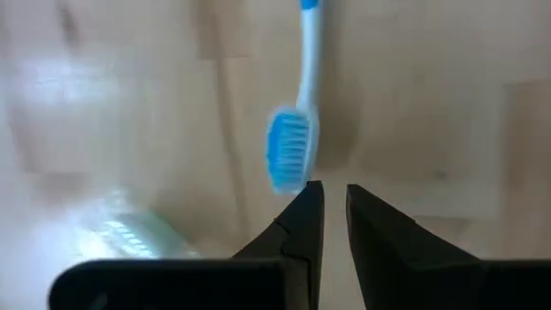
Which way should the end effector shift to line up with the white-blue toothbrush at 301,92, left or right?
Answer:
Left.
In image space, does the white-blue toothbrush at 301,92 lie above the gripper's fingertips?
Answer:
Yes.
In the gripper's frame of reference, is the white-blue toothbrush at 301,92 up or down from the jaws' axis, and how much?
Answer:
Up: 3.4 cm.
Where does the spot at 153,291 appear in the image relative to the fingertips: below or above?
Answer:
Below.
